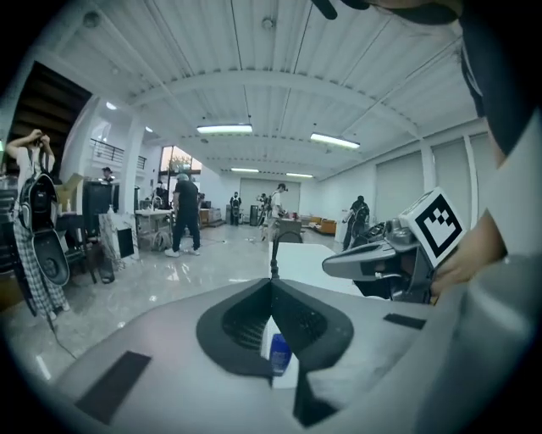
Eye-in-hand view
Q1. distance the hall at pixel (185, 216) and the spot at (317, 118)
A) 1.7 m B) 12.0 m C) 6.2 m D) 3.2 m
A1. D

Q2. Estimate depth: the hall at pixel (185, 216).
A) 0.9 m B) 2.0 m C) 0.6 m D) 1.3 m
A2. B

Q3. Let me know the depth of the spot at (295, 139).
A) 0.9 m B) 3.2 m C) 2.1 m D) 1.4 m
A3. B

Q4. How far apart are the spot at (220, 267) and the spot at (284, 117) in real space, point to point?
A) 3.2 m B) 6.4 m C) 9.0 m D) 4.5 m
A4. A

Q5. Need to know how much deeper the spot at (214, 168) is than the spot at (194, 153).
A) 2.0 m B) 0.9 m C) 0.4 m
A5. B

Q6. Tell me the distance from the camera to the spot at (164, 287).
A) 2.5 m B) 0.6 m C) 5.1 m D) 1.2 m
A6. D

